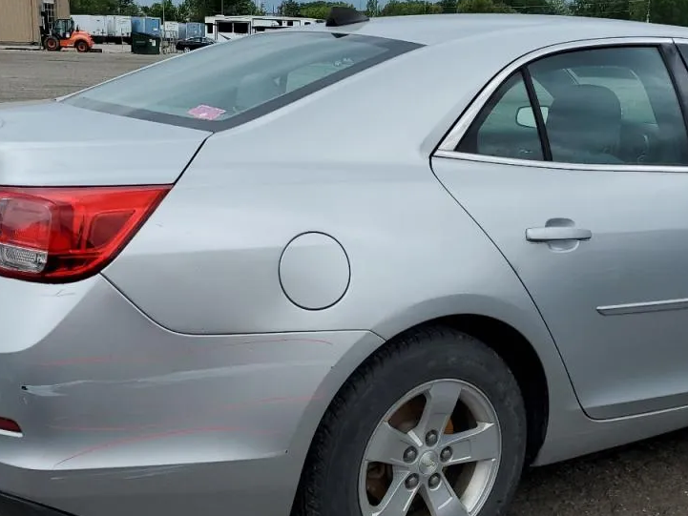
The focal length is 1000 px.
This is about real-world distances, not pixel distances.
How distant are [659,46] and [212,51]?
157cm

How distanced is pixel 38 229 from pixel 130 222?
19 cm

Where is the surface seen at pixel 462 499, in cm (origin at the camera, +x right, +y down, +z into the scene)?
(33, 67, 275)

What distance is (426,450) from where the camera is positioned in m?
2.62

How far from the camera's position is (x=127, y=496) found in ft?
7.51

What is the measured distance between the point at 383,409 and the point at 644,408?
104 centimetres

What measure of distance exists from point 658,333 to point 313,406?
124 cm

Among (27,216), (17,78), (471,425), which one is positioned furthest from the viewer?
(17,78)

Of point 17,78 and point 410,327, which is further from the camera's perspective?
point 17,78

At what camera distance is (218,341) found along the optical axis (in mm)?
2272

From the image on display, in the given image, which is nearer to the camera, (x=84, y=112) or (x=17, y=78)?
(x=84, y=112)

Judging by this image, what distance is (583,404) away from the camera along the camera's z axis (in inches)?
115

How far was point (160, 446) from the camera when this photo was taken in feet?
7.47

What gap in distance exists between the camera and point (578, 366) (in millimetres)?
2866

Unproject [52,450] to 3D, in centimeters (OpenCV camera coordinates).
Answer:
(-63, 42, 222)

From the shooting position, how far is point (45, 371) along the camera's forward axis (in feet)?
7.13

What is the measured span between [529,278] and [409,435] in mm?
533

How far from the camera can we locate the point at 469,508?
2738mm

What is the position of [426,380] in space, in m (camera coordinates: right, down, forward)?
(0.21, 0.31, 2.54)

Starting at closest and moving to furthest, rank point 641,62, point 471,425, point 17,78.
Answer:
point 471,425
point 641,62
point 17,78

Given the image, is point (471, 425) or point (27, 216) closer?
point (27, 216)

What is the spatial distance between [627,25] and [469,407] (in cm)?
153

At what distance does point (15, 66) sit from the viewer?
3585cm
